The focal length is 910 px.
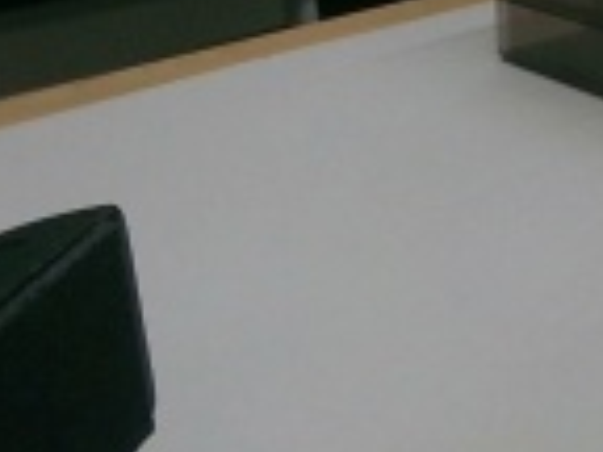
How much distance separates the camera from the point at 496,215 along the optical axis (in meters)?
0.338

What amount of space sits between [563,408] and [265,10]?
6.256ft

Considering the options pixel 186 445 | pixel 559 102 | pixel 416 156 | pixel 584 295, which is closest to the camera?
pixel 186 445

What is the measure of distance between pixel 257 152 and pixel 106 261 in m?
0.327

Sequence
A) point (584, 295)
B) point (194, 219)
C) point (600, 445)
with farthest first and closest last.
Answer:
1. point (194, 219)
2. point (584, 295)
3. point (600, 445)

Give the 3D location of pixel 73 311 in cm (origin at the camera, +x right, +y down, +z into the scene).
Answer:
(-2.0, 0.8, 8.8)

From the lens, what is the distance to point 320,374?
0.879ft

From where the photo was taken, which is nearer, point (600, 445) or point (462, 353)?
point (600, 445)

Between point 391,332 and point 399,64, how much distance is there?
26.1cm

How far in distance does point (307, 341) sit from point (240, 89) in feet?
0.786

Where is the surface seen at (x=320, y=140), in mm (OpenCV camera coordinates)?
(10, -39, 424)

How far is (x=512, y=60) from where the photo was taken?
471 millimetres

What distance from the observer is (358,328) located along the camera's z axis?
11.28 inches

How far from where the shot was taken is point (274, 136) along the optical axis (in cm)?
43.4

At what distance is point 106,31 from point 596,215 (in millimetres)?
1679

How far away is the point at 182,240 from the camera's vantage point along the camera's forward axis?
354mm

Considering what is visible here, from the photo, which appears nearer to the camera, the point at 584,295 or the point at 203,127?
the point at 584,295

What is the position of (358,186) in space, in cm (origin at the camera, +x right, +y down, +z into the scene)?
(2.4, -1.6, 37.5)

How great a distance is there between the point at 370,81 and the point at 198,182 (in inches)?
5.11

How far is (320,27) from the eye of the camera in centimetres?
59.0

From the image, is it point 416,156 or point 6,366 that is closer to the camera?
point 6,366

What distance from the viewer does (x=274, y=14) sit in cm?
208.3

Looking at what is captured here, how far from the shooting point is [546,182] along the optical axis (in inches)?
14.12
